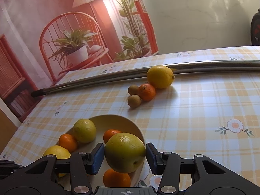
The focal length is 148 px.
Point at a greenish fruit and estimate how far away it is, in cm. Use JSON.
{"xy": [125, 152], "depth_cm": 12.7}
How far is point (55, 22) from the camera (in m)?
0.655
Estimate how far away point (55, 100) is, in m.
0.508
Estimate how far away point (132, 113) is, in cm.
31.4
